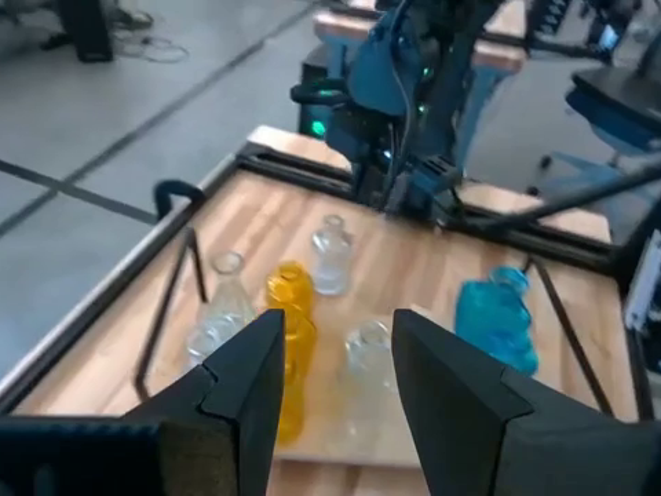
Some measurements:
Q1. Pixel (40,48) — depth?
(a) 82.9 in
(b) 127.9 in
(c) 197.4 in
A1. (b)

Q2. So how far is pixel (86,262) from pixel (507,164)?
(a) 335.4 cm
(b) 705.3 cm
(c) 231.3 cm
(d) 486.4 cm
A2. (c)

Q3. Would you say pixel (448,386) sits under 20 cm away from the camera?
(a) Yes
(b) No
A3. (a)

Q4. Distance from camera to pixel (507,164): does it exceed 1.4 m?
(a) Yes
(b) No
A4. (a)

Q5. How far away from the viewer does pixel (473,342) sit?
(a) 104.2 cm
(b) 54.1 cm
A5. (b)

